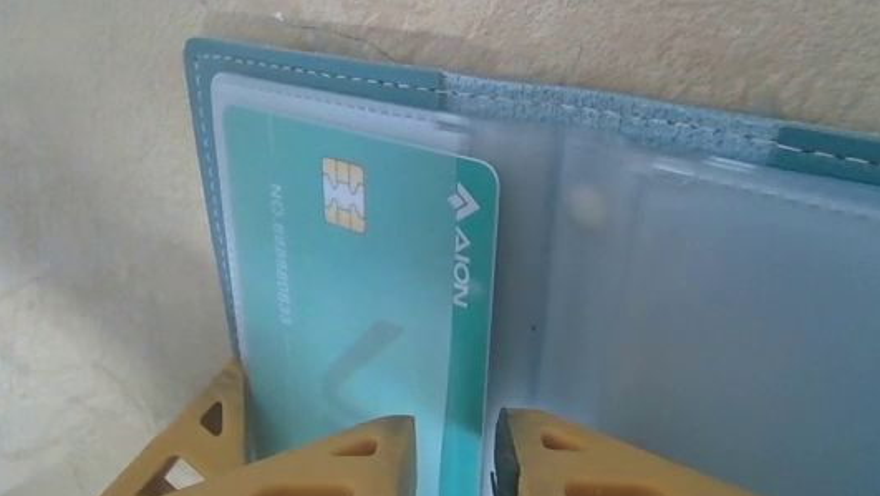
Input: If a gripper meant to grasp the leftmost of the wallet near <759, 311> or the card near <362, 261> in the image slipped onto the other one, which did it end up grasping?
Output: the wallet
Input: Is the wallet near <759, 311> most distant from the left or right edge of the photo?
Output: left
